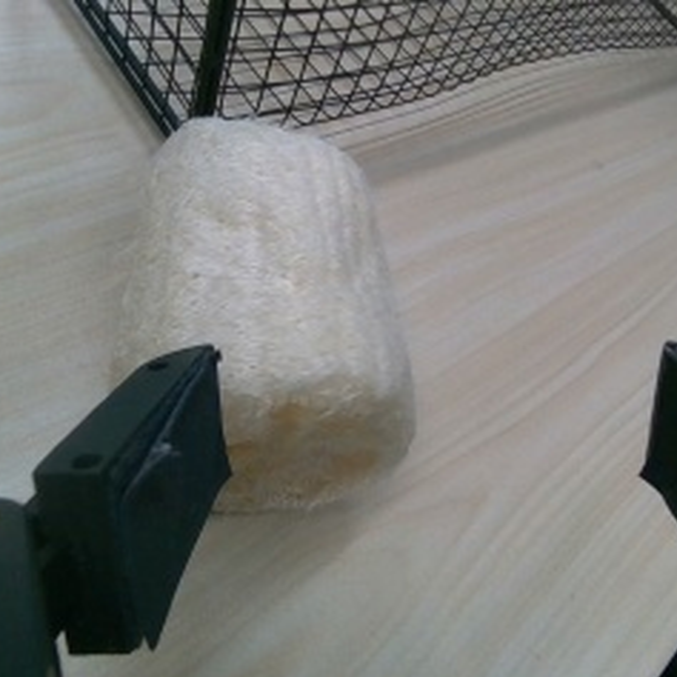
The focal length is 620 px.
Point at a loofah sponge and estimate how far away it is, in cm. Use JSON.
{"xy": [258, 269], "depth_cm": 12.2}
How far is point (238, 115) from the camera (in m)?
0.219
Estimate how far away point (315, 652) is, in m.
0.149
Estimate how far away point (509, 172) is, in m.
0.264
